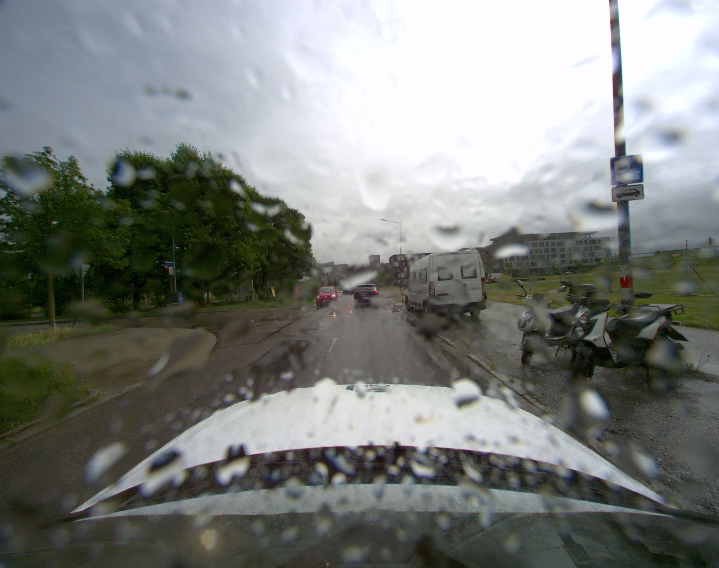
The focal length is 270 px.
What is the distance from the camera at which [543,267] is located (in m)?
19.7

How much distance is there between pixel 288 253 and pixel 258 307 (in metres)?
11.4

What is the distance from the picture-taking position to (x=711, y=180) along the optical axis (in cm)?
362

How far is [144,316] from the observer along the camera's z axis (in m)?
18.0

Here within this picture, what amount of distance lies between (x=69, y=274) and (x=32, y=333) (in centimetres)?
1943

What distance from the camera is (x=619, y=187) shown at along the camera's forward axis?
4.27 m

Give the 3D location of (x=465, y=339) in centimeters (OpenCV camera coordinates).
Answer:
(247, 138, 659)

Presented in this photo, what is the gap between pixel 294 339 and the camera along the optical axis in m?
7.58

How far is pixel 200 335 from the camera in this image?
9.97 meters

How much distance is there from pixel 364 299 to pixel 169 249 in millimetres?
16096

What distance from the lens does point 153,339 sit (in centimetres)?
914

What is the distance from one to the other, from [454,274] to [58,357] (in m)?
9.67

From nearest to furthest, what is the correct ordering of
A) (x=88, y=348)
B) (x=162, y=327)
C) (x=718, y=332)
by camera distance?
1. (x=718, y=332)
2. (x=88, y=348)
3. (x=162, y=327)

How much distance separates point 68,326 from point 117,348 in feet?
18.9

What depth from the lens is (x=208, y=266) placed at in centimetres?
2726

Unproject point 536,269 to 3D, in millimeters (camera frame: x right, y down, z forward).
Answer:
(12952, -949, 20265)

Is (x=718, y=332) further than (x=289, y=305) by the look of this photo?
No

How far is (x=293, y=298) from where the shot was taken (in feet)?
107

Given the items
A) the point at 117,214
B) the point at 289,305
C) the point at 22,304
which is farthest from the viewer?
the point at 22,304

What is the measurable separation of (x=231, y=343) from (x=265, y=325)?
313 centimetres

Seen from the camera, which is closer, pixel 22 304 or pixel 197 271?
pixel 197 271

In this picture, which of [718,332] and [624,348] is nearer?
[624,348]

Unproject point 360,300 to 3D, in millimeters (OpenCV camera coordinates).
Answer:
(-278, 1167, 17910)
